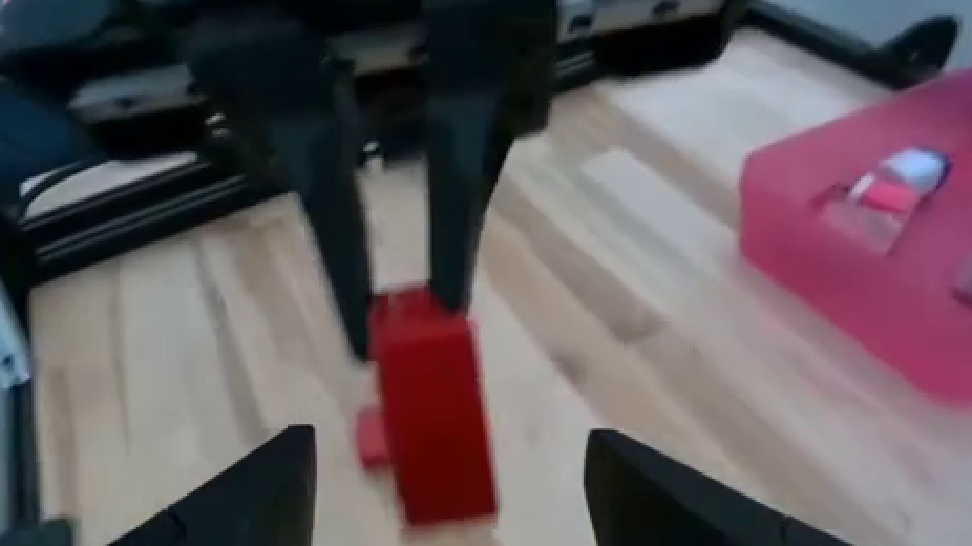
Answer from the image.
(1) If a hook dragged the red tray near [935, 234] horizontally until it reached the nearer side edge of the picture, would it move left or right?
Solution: Right
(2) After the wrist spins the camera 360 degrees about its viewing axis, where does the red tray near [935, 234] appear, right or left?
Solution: Right
